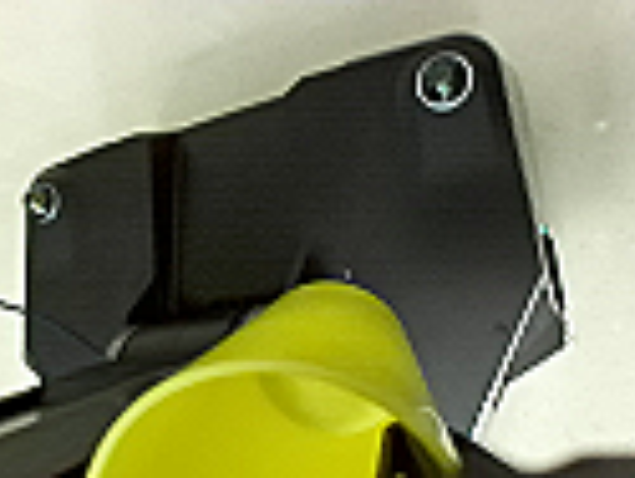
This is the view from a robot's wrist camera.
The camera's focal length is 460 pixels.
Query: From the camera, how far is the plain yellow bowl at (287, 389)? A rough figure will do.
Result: 0.15 metres
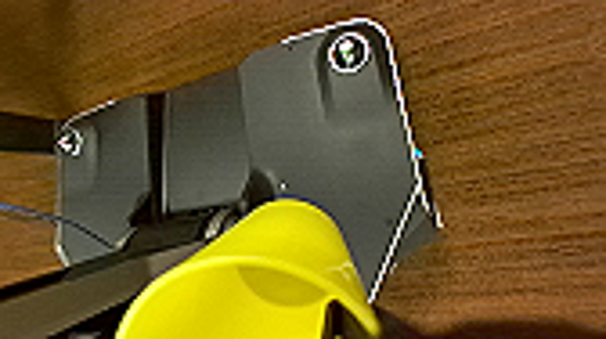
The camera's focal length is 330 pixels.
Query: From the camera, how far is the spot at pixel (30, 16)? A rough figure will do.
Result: 1.03 metres
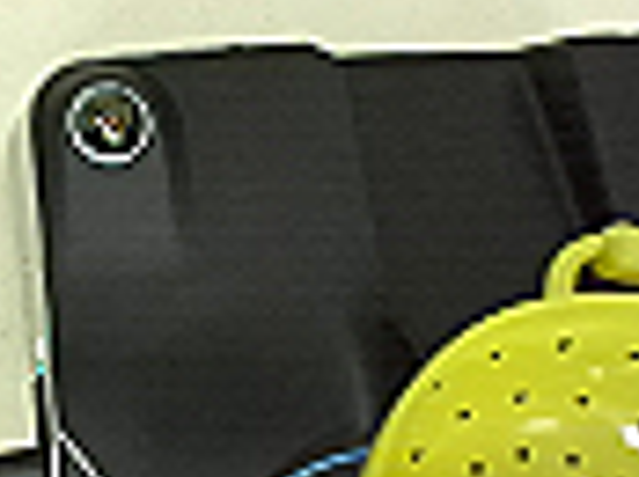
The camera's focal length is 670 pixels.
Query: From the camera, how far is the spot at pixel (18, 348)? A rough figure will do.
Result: 0.65 metres
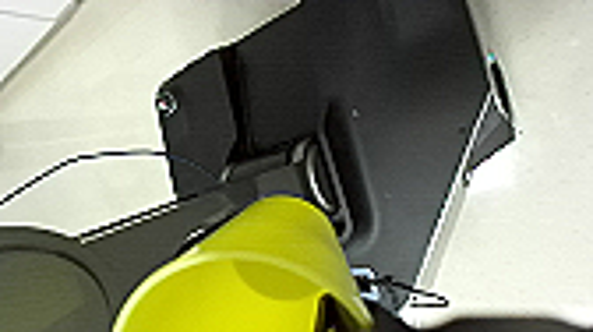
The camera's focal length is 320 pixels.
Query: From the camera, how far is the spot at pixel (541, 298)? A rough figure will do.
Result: 0.65 metres
